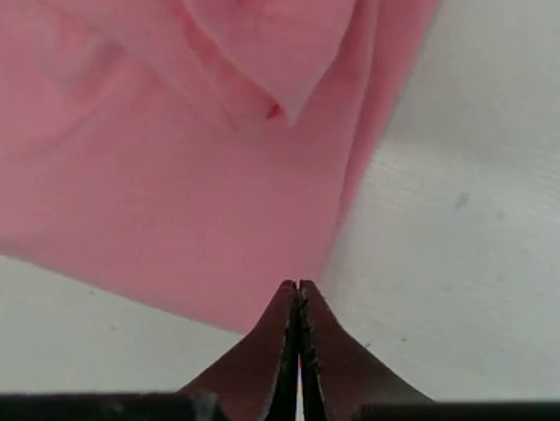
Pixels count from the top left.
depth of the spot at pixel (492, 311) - 0.229 m.
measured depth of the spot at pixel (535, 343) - 0.230 m.
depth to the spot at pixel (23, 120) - 0.242 m.
